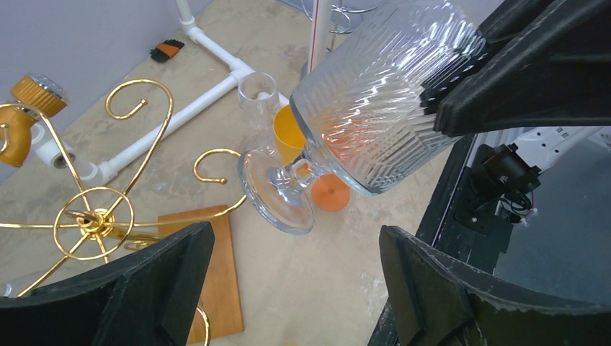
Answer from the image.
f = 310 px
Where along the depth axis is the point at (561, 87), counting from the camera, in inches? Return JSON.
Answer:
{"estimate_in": 4.2}
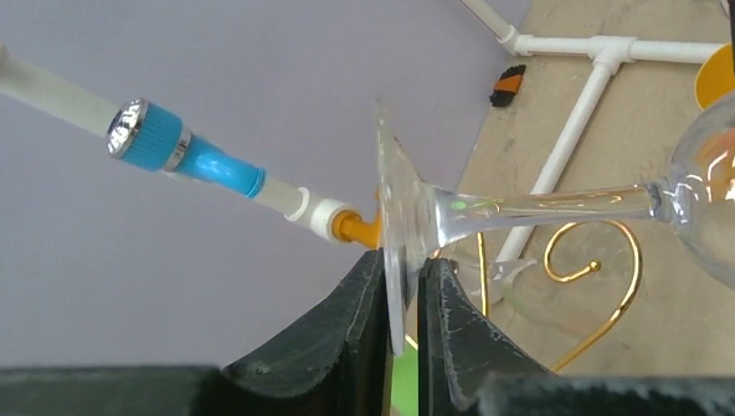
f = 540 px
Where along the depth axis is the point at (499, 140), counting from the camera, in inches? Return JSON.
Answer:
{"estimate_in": 31.5}
